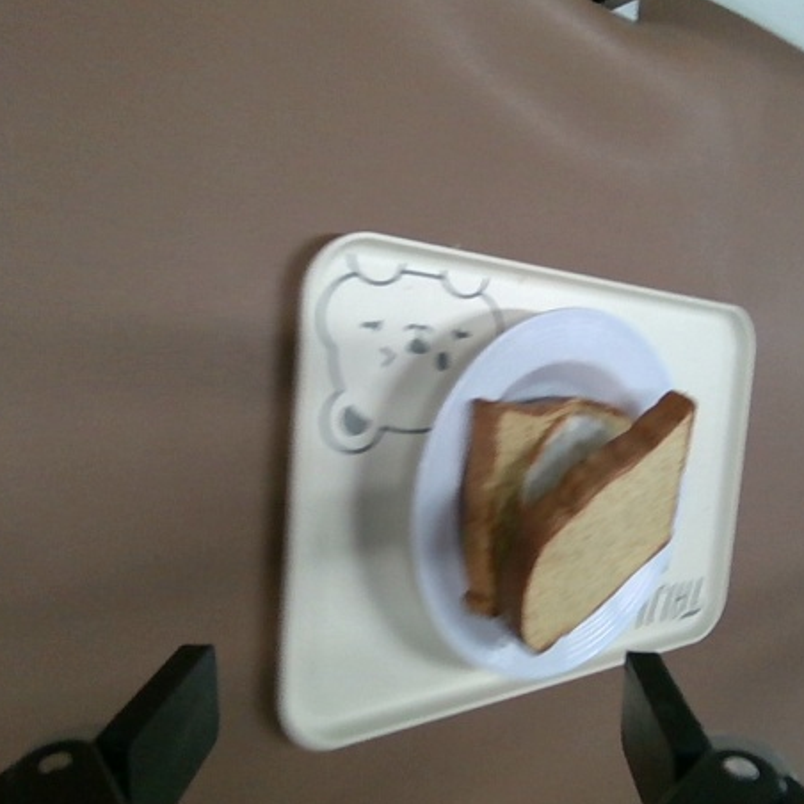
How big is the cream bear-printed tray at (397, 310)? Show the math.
Real size ≈ 26.9 cm
Edges: (505, 698), (530, 265)
Size in the image = sqrt((530 - 505)^2 + (698 - 265)^2) = 434 px
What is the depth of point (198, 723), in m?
0.140
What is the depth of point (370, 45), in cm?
34.2
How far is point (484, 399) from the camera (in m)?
0.358
